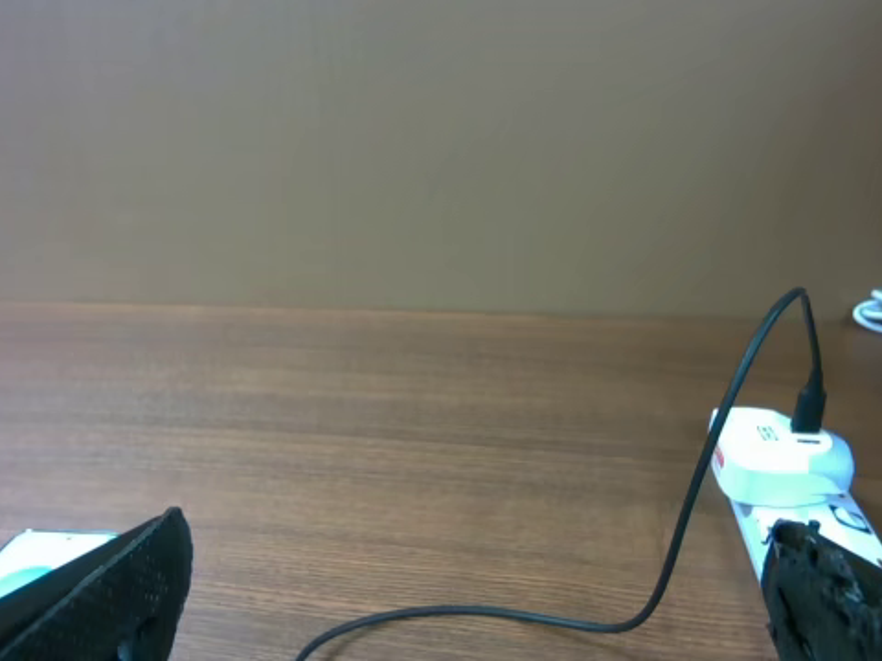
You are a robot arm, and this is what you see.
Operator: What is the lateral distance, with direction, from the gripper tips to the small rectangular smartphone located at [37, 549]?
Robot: I'd say 256mm to the left.
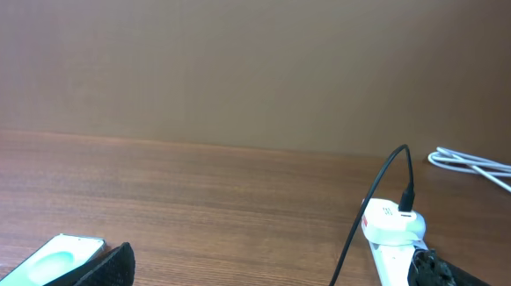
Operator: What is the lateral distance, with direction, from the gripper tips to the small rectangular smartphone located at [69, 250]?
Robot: I'd say 237mm to the left.
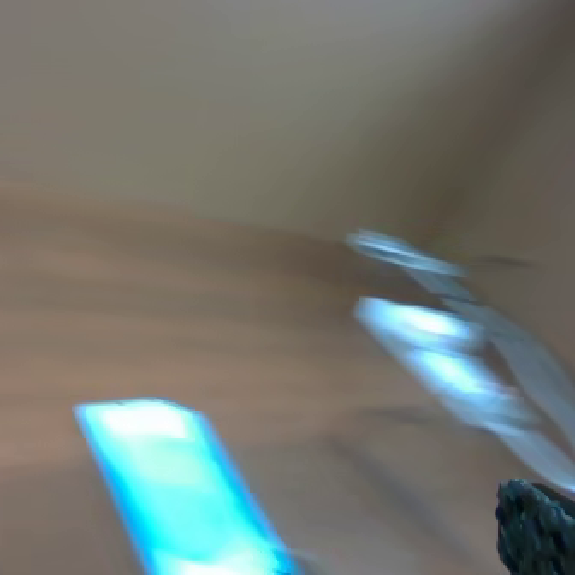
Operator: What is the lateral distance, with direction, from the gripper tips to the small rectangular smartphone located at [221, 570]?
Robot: I'd say 15mm to the left.
